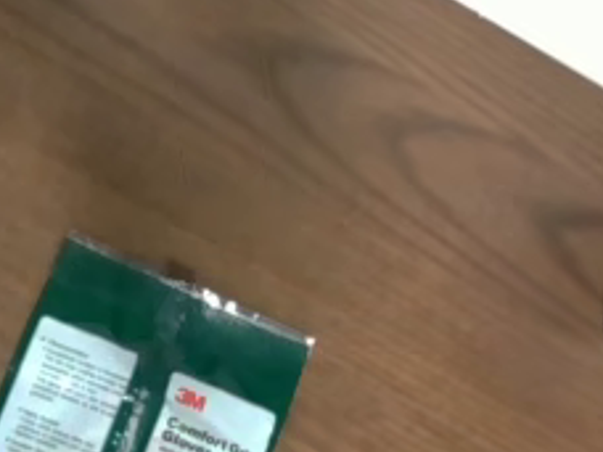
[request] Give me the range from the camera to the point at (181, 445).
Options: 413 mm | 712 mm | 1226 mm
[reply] 413 mm
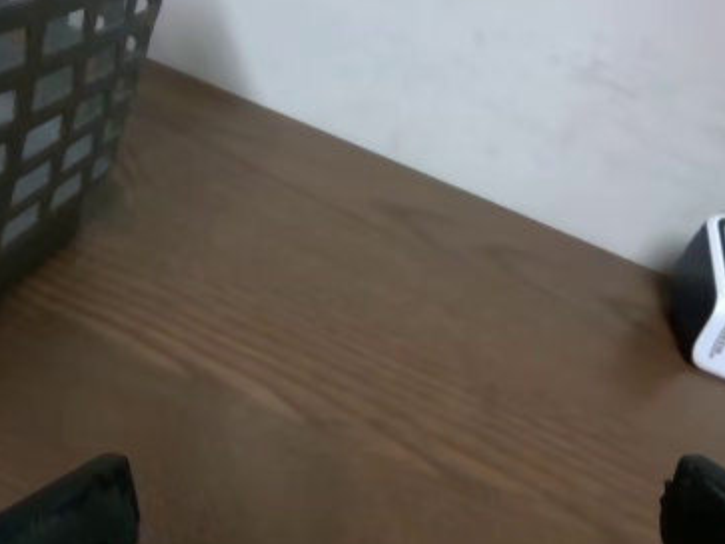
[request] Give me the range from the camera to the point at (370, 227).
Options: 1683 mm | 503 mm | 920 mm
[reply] 503 mm
